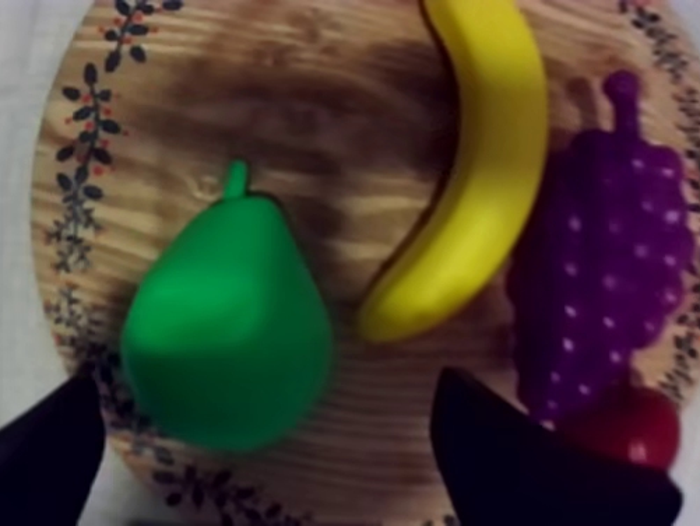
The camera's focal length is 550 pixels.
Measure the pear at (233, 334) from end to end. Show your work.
Physical span: about 6.7 cm
Opposite edges: (159, 428), (299, 252)
Span in the image = sqrt((299 - 159)^2 + (428 - 252)^2) = 225 px
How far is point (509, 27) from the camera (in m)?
0.16
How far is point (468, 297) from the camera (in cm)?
16.8
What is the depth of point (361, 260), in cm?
19.3
